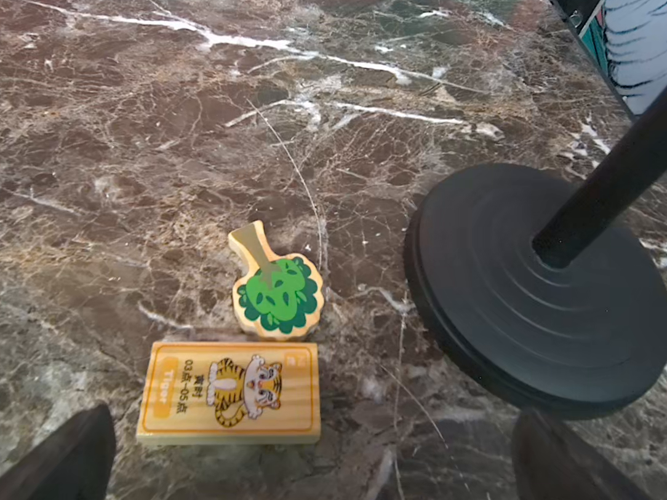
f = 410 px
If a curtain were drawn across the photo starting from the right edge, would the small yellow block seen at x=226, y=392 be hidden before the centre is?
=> no
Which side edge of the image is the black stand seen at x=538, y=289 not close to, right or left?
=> left
